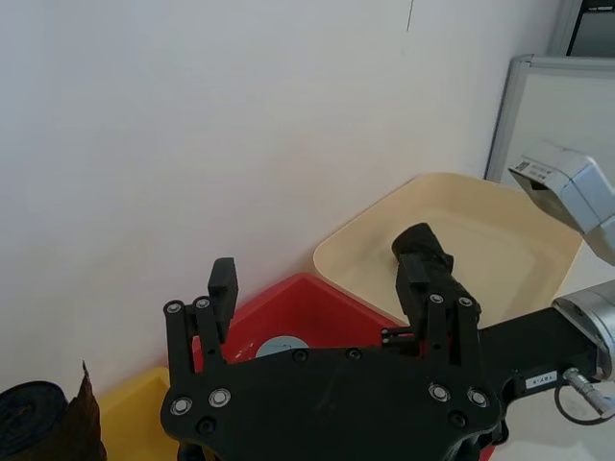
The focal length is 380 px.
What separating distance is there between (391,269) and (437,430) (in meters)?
0.506

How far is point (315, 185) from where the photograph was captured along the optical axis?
450 millimetres

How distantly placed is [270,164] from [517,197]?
1.440ft

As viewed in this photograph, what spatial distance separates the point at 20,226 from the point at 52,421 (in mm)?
115

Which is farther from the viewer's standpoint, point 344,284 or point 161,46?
point 344,284

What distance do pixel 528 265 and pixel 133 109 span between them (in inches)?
22.84

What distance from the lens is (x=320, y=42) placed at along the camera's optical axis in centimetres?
36.8

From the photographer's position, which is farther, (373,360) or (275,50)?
(275,50)

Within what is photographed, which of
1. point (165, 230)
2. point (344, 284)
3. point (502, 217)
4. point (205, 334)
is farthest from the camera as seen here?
point (502, 217)

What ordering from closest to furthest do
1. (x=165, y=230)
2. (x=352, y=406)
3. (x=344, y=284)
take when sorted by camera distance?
(x=352, y=406)
(x=165, y=230)
(x=344, y=284)

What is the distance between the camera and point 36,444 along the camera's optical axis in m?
0.186

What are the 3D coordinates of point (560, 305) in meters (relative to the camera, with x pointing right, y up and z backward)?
(0.169, -0.049, -0.248)

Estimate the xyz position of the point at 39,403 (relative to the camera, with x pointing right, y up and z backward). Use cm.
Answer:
(-14.4, -9.3, -20.3)

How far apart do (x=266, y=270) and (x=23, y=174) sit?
25.9cm

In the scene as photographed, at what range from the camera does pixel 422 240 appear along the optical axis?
0.543 m

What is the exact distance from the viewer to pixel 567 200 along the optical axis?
0.590ft

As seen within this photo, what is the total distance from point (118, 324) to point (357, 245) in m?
0.349

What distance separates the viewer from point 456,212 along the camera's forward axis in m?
0.681

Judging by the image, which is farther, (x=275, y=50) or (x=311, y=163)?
(x=311, y=163)

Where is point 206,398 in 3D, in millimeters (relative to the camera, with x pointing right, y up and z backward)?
(-28, -47, -105)

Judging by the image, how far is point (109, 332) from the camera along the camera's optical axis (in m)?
0.301

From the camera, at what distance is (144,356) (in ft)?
1.106

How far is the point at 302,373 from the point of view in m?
0.110
